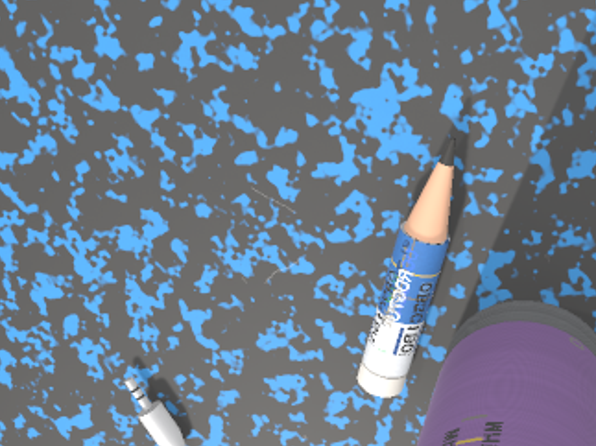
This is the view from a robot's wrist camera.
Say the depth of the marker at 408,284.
Roughly 295 millimetres

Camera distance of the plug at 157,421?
Roughly 354 millimetres

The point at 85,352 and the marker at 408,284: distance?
Roughly 134 millimetres

